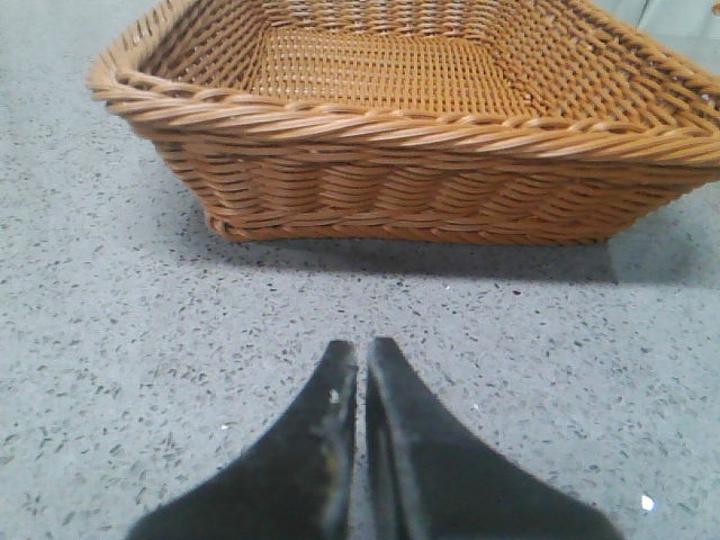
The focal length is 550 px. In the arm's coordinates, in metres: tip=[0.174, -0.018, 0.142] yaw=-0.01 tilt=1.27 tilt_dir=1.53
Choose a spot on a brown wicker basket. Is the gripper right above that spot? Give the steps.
Brown wicker basket: at (453, 120)
Going straight down, the gripper lands at: (338, 504)
Error right in the picture: about 0.028 m
Error up in the picture: about 0.095 m
Picture right, in the arm's axes = (cos(yaw), sin(yaw)) = (cos(-0.01), sin(-0.01)) = (1.000, -0.010)
Picture up, in the arm's axes = (-sin(yaw), cos(yaw)) = (0.010, 1.000)
Move = error right * picture right + error up * picture up = 0.028 * (1.000, -0.010) + 0.095 * (0.010, 1.000) = (0.029, 0.095) m
Target = tip + move = (0.174, -0.018) + (0.029, 0.095) = (0.203, 0.077) m
Length of the move = sqrt(0.029^2 + 0.095^2) = 0.099 m
Lined up (within 0.02 m)? 0.099 >= 0.02, so no
